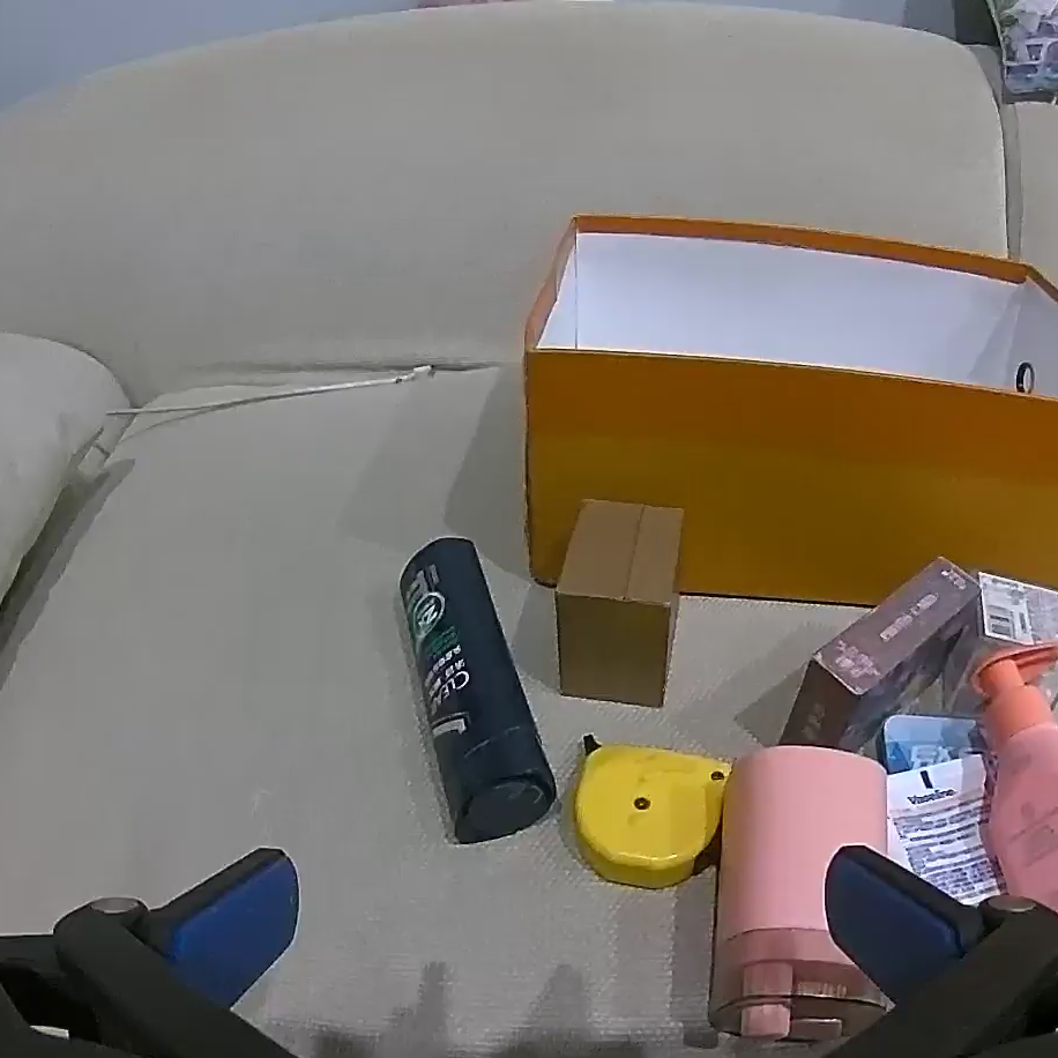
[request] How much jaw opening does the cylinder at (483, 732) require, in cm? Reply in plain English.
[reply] From the image, the width of the cylinder at (483, 732) is estimated at 4.0 centimetres.
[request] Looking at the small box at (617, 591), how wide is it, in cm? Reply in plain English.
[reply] The small box at (617, 591) measures 4.5 centimetres across.
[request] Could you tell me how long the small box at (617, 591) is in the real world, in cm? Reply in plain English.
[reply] In real life, the small box at (617, 591) is about 8.1 centimetres long.
